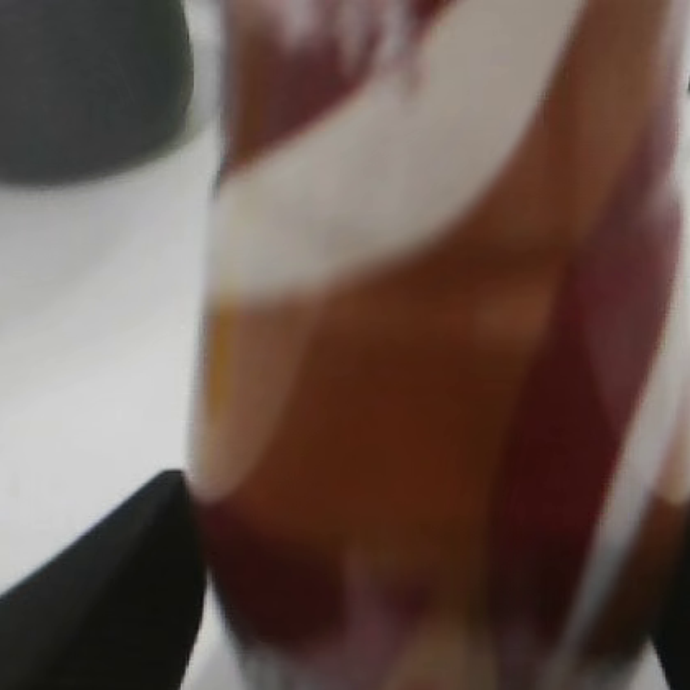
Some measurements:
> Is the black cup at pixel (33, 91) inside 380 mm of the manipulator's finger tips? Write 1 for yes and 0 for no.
1
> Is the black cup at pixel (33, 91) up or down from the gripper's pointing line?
up
